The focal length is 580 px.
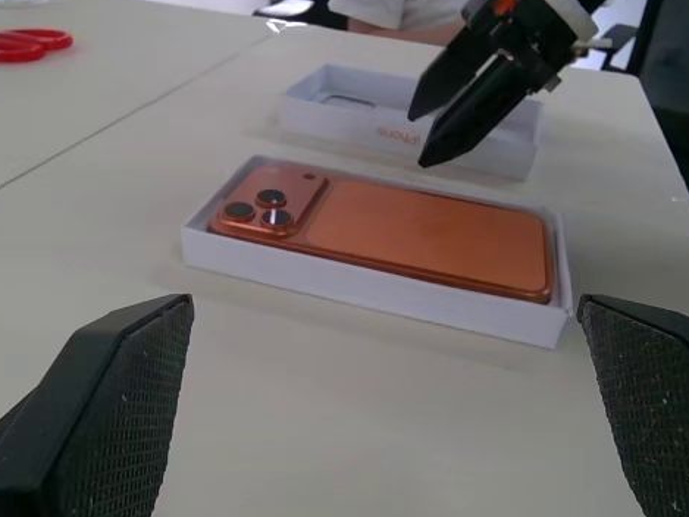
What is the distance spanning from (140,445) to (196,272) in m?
0.20

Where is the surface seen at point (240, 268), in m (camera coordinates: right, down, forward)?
(-0.047, 0.005, 0.264)

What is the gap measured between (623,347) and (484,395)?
13.5 cm

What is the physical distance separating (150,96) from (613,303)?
1.405 feet

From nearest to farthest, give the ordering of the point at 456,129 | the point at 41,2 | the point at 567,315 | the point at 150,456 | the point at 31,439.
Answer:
the point at 31,439 < the point at 150,456 < the point at 567,315 < the point at 456,129 < the point at 41,2

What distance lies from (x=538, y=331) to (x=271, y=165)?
0.17m

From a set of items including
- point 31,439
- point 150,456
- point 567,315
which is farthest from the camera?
point 567,315

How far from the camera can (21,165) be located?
337mm

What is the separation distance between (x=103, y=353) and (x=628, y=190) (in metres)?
0.38

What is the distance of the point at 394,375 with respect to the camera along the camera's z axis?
0.731ft

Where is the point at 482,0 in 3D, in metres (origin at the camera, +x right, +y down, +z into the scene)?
(0.074, -0.139, 0.313)

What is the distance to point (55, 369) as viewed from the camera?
7.0 cm

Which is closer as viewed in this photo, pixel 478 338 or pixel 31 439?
pixel 31 439

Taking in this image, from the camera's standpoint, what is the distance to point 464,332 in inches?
9.77

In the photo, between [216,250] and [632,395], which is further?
[216,250]

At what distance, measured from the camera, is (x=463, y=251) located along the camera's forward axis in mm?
264

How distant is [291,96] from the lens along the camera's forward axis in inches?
16.58

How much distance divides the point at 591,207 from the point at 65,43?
0.48 m

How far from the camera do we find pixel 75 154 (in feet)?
1.16

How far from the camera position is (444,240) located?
10.68 inches

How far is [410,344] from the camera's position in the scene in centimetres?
23.9

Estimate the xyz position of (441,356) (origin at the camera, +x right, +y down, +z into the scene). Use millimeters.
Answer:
(39, 40, 234)

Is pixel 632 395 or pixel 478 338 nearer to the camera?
pixel 632 395
